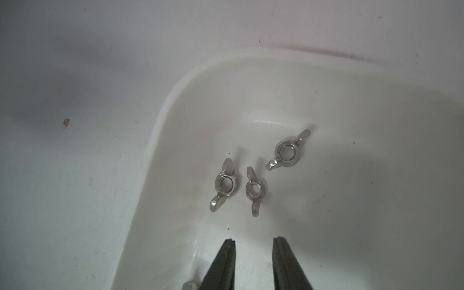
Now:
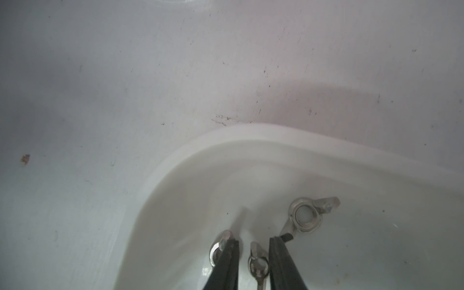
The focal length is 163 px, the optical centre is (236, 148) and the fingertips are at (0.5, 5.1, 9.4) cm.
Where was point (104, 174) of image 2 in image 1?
[129, 130]
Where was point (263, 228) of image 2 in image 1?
[257, 163]
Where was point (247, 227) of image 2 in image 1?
[244, 163]
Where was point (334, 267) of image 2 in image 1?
[314, 189]
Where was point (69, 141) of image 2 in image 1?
[101, 105]
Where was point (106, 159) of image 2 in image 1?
[131, 118]
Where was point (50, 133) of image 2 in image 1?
[86, 99]
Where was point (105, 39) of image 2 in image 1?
[130, 24]
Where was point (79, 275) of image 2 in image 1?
[109, 210]
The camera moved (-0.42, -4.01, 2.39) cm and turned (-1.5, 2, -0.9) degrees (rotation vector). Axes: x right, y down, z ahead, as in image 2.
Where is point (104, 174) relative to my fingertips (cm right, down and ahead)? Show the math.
In image 1: (129, 130)
Lens distortion: small, but non-square pixels can throw off triangulation
Depth by eye ≈ 12.6 cm
Right of the camera = (x - centre x) · depth / focal length = (104 - 236) · 12.6 / 163 = -10.2 cm
Down from the camera = (y - centre y) · depth / focal length = (174 - 148) · 12.6 / 163 = 2.0 cm
From the fingertips = (right, down, depth) - fingertips = (-10.2, 2.0, 12.6) - (0.5, 5.1, 9.4) = (-10.7, -3.1, 3.2) cm
Between the fingers? no
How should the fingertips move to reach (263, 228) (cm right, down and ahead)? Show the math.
In image 1: (257, 163)
Lens distortion: small
With the camera's turn undone = (257, 163) rotated by (1.5, -2, 0.9) degrees = (251, 159)
Shift in y = 159 - 228 = -69 px
Pixels from centre = 159 - 148 = 11 px
Depth = (focal length · move down - pixels from centre · move ahead) / shift = (163 · (-4.01) - 11 · 2.39) / (-69) = (-653.63 - 26.29) / (-69) = -679.92 / (-69) = 9.9 cm
Right of the camera ≈ 1.6 cm
Down from the camera ≈ 4.5 cm
From the fingertips = (right, down, depth) - fingertips = (1.6, 4.5, 9.9) - (0.5, 5.1, 9.4) = (1.1, -0.6, 0.5) cm
Between the fingers? maybe
